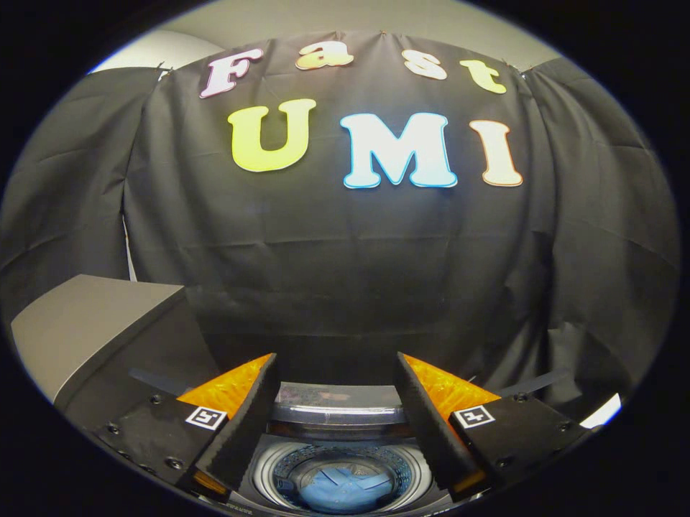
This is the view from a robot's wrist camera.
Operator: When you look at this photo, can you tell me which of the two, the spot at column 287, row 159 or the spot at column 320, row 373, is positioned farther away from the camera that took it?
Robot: The spot at column 320, row 373.
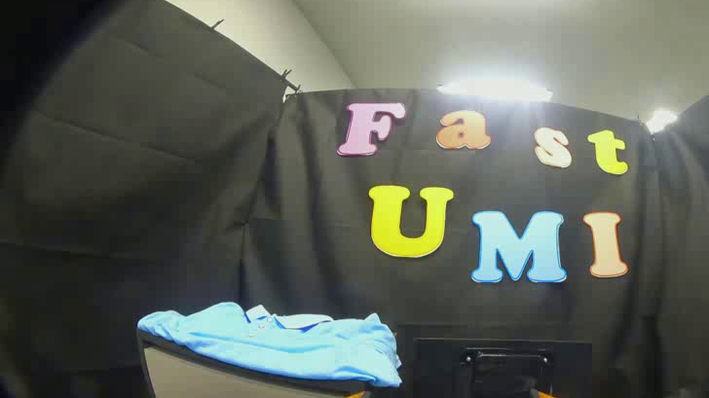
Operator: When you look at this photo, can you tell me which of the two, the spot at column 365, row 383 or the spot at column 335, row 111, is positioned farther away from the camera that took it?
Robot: The spot at column 335, row 111.
